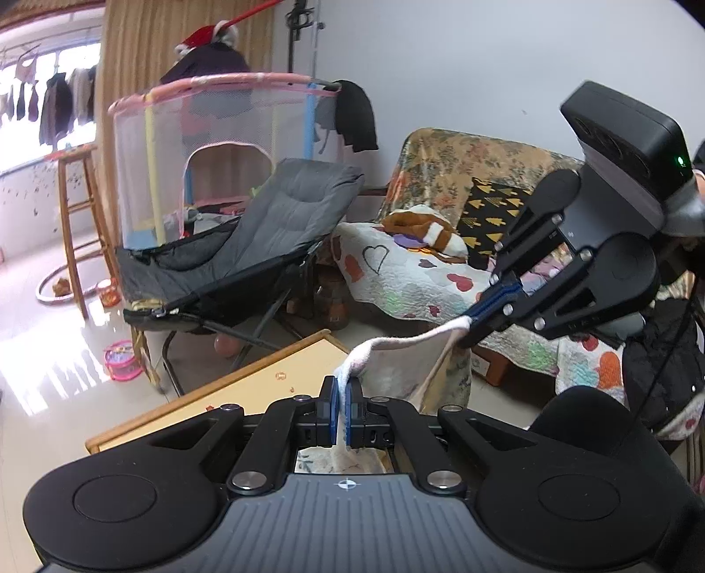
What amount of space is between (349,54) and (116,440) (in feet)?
8.15

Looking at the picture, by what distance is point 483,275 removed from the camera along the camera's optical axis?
46.04 inches

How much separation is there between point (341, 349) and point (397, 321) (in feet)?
3.23

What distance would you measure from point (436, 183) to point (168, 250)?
1.28 metres

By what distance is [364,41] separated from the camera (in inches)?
67.84

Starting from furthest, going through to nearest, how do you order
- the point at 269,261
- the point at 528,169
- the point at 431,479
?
the point at 528,169 > the point at 269,261 > the point at 431,479

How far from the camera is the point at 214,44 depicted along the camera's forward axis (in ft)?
4.89

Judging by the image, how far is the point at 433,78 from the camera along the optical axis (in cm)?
155.1

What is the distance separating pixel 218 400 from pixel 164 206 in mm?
1153

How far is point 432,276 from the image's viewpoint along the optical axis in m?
1.13

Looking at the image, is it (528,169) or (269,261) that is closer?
(269,261)

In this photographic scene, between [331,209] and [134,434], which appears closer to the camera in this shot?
[134,434]

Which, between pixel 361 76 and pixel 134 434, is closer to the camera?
pixel 134 434

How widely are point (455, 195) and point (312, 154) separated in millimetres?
710

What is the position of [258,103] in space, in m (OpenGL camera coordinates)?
(-0.395, 0.881, -1.214)

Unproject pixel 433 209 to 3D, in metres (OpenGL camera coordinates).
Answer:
(0.384, 0.440, -1.438)

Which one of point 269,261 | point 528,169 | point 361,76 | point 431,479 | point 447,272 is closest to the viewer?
point 431,479

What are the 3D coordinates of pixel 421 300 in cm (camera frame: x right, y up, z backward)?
(26.0, 1.7, -117.9)

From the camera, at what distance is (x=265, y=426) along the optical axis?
0.09m

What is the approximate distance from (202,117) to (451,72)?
135.0cm

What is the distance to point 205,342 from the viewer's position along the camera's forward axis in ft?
4.52

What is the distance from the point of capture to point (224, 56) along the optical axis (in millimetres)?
1549

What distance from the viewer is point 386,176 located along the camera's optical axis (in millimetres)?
1811
